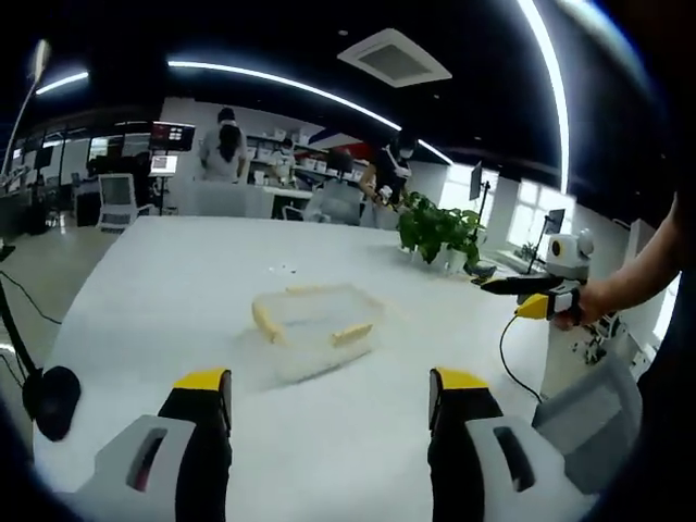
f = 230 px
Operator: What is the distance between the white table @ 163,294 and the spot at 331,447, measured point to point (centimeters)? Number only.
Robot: 36.7
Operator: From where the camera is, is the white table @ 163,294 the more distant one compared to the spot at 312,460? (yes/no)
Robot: Yes.
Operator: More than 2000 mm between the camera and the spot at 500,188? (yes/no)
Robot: Yes.
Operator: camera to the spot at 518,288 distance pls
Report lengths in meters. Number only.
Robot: 0.293
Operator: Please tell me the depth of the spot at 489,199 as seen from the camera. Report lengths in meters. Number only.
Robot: 4.636
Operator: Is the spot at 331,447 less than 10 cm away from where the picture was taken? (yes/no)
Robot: No.
